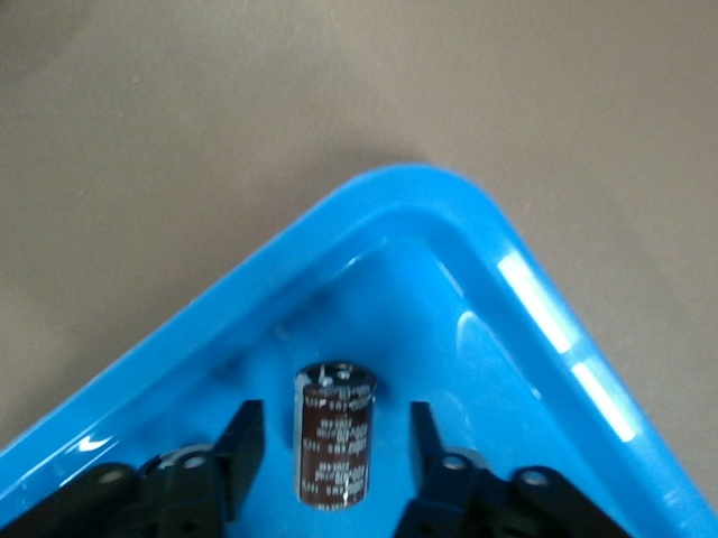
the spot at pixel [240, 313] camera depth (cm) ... 13.9
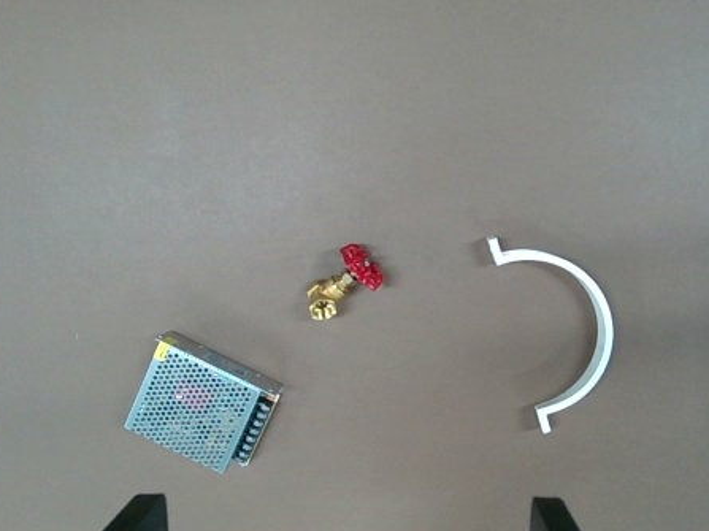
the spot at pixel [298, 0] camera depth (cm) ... 59.2
